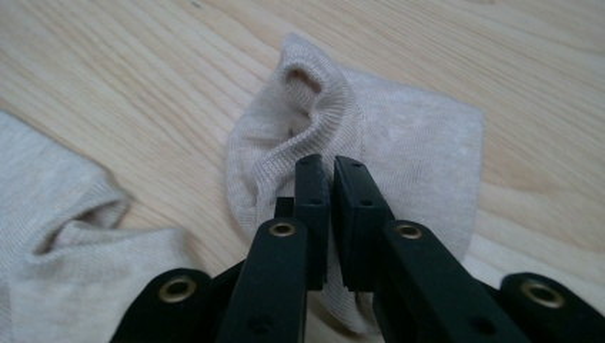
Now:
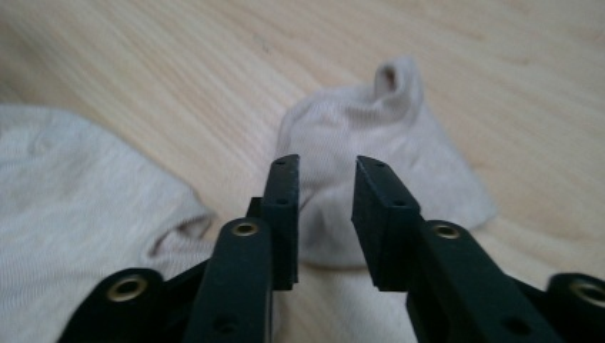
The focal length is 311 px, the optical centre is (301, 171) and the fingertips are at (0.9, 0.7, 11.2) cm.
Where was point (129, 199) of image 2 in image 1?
[26, 188]
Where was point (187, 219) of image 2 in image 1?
[92, 205]
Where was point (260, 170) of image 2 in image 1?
[188, 144]
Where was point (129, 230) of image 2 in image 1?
[26, 225]
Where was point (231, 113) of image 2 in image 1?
[155, 80]
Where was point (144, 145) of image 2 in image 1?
[48, 123]
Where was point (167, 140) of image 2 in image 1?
[77, 117]
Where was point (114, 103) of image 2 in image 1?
[12, 78]
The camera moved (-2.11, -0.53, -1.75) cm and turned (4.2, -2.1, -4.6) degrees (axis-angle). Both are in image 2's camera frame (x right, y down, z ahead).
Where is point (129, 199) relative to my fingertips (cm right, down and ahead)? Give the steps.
Match in image 1: (26, 188)
Lens distortion: small
With the camera's turn undone = (26, 188) rotated by (-4.2, 2.1, 4.6) degrees = (43, 189)
Disparity in x = 43 - 129 = -86 px
Pixels from centre = 43 - 301 = -258 px
Depth = (focal length * move right - pixels from centre * move ahead) / disparity = (311 * (-2.11) - (-258) * (-1.75)) / (-86) = (-656.21 - 451.5) / (-86) = -1107.71 / (-86) = 12.9 cm
Right of the camera = (x - centre x) * depth / focal length = (129 - 301) * 12.9 / 311 = -7.1 cm
Down from the camera = (y - centre y) * depth / focal length = (199 - 171) * 12.9 / 311 = 1.2 cm
Offset = (right, down, depth) - fingertips = (-7.1, 1.2, 12.9) - (0.9, 0.7, 11.2) = (-8.0, 0.5, 1.7) cm
Between the fingers? no
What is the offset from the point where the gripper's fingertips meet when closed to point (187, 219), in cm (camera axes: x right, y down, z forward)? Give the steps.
Match in image 1: (92, 205)
Lens distortion: small
With the camera's turn undone = (92, 205) rotated by (-4.2, 2.1, 4.6) degrees = (104, 211)
Disparity in x = 104 - 187 = -83 px
Pixels from centre = 104 - 301 = -197 px
Depth = (focal length * move right - pixels from centre * move ahead) / disparity = (311 * (-2.11) - (-197) * (-1.75)) / (-83) = (-656.21 - 344.75) / (-83) = -1000.96 / (-83) = 12.1 cm
Right of the camera = (x - centre x) * depth / focal length = (187 - 301) * 12.1 / 311 = -4.4 cm
Down from the camera = (y - centre y) * depth / focal length = (219 - 171) * 12.1 / 311 = 1.9 cm
Offset = (right, down, depth) - fingertips = (-4.4, 1.9, 12.1) - (0.9, 0.7, 11.2) = (-5.3, 1.2, 0.9) cm
Between the fingers? no
